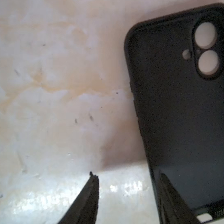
Between point x=88, y=193 and point x=111, y=163, the one that comes first in depth is point x=88, y=193.
The picture puts the black soft phone case at x=187, y=115 at a depth of 95 millimeters.
Seen from the camera, point x=82, y=207 lies at a depth of 69 millimeters.
Point x=38, y=63 appears at a camera distance of 98 millimeters.
From the look of it, point x=201, y=86 is 92 millimeters from the camera.
Point x=145, y=203 appears at a camera distance of 114 millimeters.
The vector from point x=38, y=63 to the black soft phone case at x=187, y=115 has a length of 110 millimeters.
Relative to the camera, point x=132, y=56 sits at a depth of 94 millimeters.
